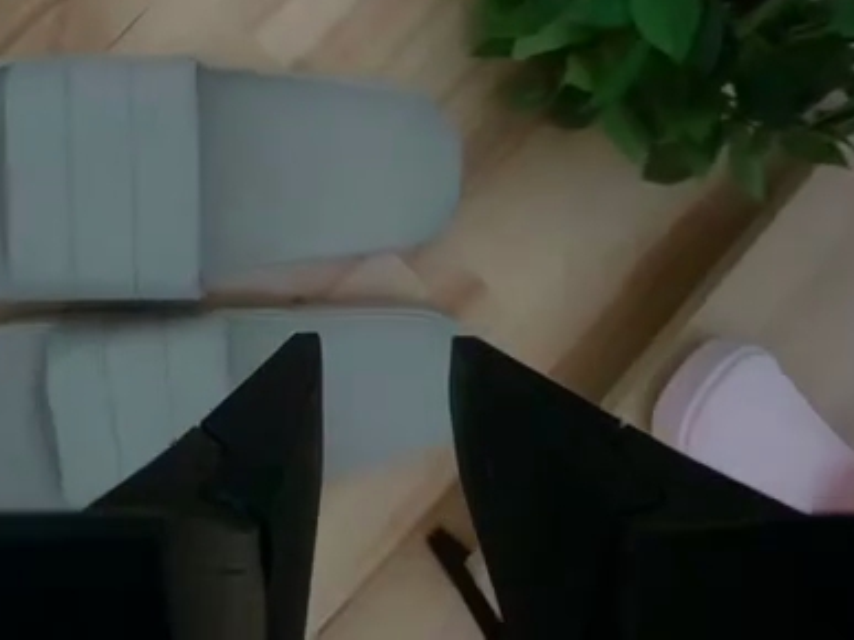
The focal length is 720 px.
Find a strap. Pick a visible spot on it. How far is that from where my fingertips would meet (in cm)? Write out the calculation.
Where the fingertips would meet: pixel (389, 375), depth ~ 11.0 cm
Strap: pixel (100, 111), depth ~ 26.2 cm
Forward = object depth - fingertip depth = 26.2 - 11.0 = 15.2 cm
Right of the fingertips ~ -9.2 cm
Down from the fingertips ~ -7.0 cm
Distance = sqrt(forward**2 + right**2 + down**2) = sqrt(15.2**2 + (-9.2)**2 + (-7.0)**2) = 19.1 cm
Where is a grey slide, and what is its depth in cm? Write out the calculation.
Position in the image: (89, 177)
Opposite edges: (159, 58), (159, 299)
Size in the image = 299 - 58 = 241 px
True size ~ 9.1 cm
Distance from the camera = focal length * true size / size in the image = 720 * 9.1 / 241 = 27.2 cm
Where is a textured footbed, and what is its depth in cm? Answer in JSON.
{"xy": [329, 153], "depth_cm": 32.3}
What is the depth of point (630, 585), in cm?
5.6
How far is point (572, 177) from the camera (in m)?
0.402
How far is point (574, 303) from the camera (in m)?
0.416
